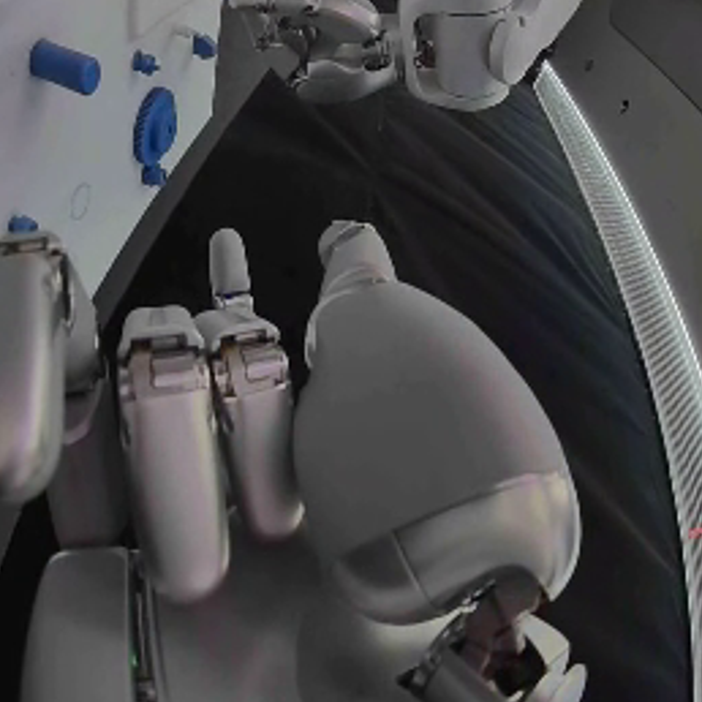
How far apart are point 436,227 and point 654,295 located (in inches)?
41.82

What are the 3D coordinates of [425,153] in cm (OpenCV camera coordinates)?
(28.0, -56.7, 123.7)

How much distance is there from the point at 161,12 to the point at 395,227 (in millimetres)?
827

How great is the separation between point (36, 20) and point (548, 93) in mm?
3223

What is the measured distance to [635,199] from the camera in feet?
4.755

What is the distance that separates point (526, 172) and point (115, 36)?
1824mm

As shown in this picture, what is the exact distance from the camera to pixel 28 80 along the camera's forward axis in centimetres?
11.1

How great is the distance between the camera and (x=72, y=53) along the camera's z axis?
11.0 cm

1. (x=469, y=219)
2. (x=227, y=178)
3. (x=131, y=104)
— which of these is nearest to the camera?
(x=131, y=104)

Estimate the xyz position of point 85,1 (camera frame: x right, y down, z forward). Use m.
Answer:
(-0.148, -0.149, 0.128)

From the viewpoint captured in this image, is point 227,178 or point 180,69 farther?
point 227,178

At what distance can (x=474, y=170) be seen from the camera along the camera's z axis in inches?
53.04

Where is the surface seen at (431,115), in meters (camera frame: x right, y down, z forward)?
(0.359, -0.800, 1.422)

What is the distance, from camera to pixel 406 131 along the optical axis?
4.144ft

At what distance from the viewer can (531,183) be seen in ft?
5.094

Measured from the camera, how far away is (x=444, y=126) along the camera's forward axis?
1423mm

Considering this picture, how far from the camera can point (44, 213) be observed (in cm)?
16.4

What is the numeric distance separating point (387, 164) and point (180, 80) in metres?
0.911

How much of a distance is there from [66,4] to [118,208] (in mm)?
158

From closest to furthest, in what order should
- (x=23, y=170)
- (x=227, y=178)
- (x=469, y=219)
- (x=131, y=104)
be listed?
(x=23, y=170) < (x=131, y=104) < (x=227, y=178) < (x=469, y=219)

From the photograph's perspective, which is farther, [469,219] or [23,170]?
[469,219]

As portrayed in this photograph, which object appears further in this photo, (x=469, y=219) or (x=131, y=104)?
(x=469, y=219)

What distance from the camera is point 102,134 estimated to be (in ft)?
0.651
